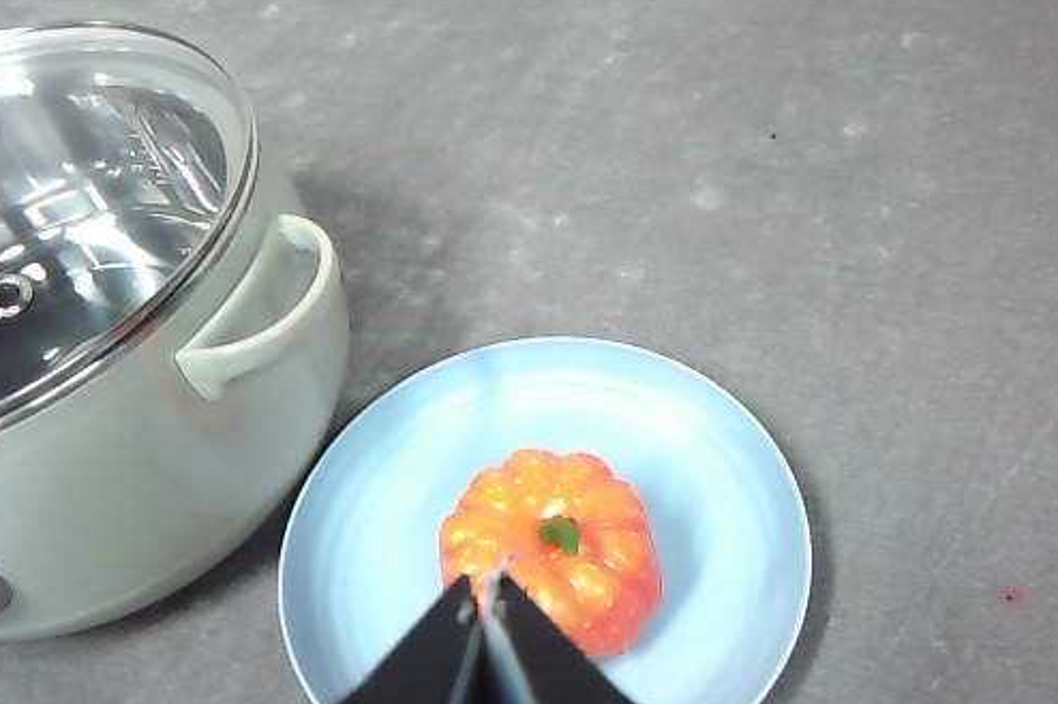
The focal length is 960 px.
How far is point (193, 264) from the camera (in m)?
0.319
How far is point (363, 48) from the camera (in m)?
0.628
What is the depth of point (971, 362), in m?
0.404
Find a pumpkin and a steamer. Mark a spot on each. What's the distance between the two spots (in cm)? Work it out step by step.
Pumpkin: pixel (553, 542), depth ≈ 32.2 cm
Steamer: pixel (103, 461), depth ≈ 31.8 cm
Difference across the image ≈ 15.1 cm
Depth difference = 32.2 - 31.8 = 0.4 cm
Distance = √(difference across the image² + depth difference²) = √(15.1² + 0.4²) = 15.1 cm
